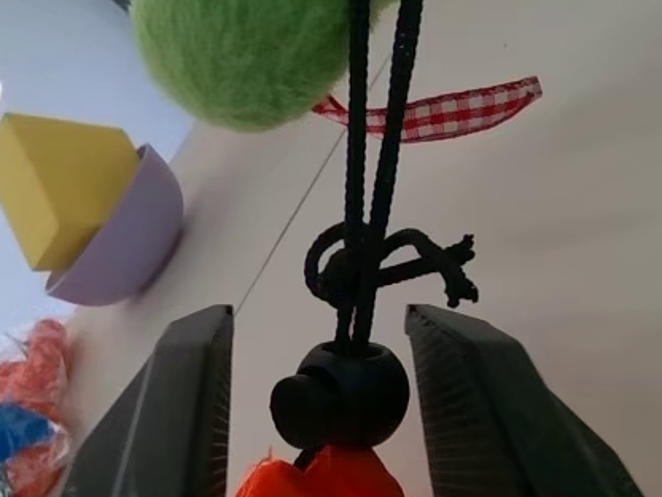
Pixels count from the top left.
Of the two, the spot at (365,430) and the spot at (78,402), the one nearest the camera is the spot at (365,430).
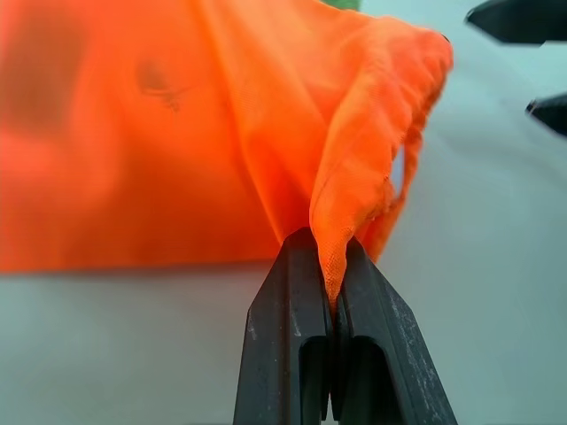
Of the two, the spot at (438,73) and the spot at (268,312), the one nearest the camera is the spot at (268,312).
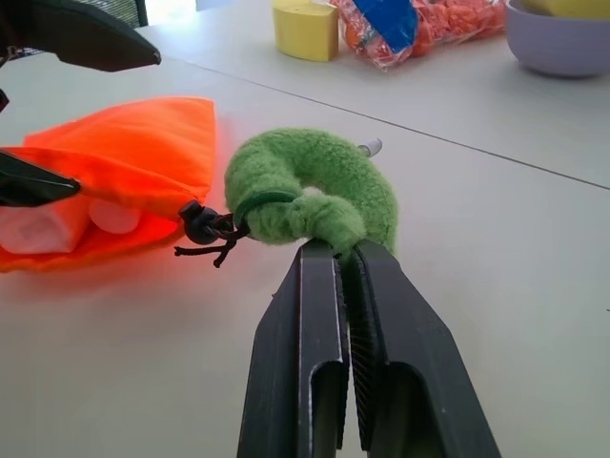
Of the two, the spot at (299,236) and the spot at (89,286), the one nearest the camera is the spot at (299,236).
